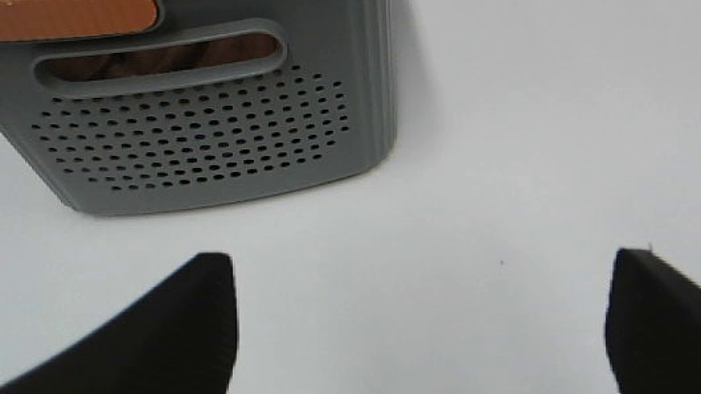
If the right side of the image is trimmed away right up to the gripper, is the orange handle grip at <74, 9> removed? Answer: no
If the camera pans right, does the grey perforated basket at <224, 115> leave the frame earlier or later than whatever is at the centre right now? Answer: earlier
